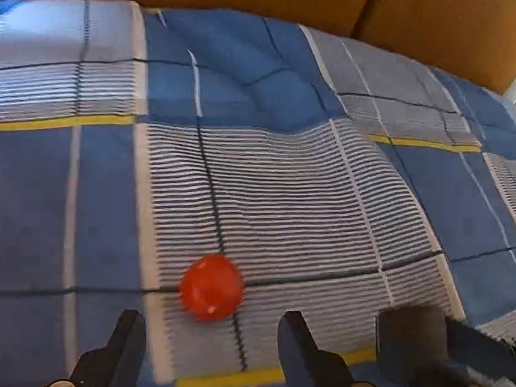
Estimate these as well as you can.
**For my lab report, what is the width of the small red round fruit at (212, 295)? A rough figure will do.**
3 centimetres

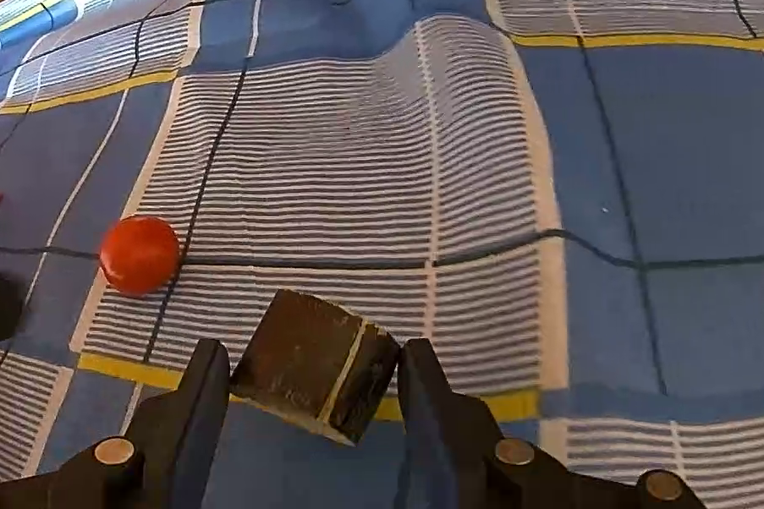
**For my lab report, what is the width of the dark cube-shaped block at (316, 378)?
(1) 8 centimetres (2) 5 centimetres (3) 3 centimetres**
3

